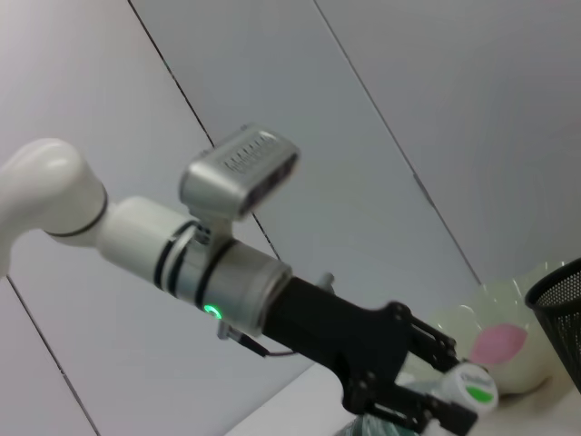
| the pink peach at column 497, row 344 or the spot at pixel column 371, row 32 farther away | the spot at pixel column 371, row 32 |
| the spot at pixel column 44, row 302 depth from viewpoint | 81.8 cm |
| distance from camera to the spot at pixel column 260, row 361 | 94.4 cm |
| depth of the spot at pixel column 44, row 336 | 81.2 cm |
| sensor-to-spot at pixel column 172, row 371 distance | 87.5 cm |
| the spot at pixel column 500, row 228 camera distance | 62.2 cm |
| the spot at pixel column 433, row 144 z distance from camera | 63.9 cm |
